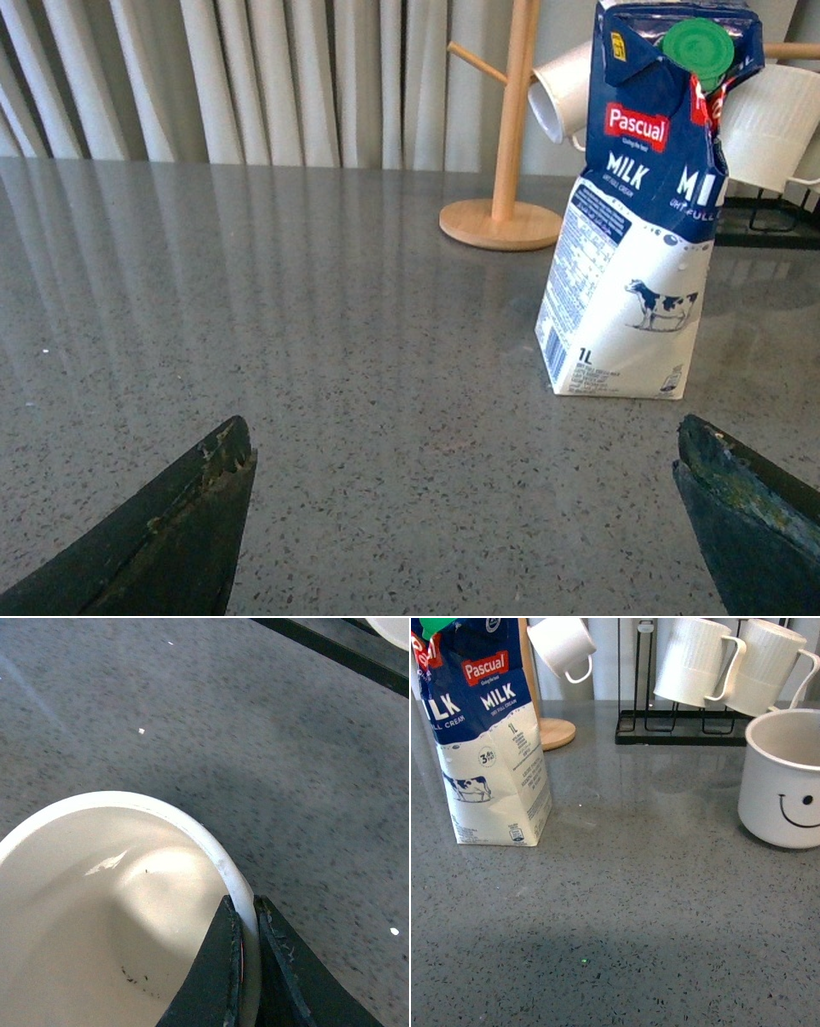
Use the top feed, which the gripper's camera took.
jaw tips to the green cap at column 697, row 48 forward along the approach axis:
16.4 centimeters.
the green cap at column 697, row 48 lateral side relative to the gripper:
Right.
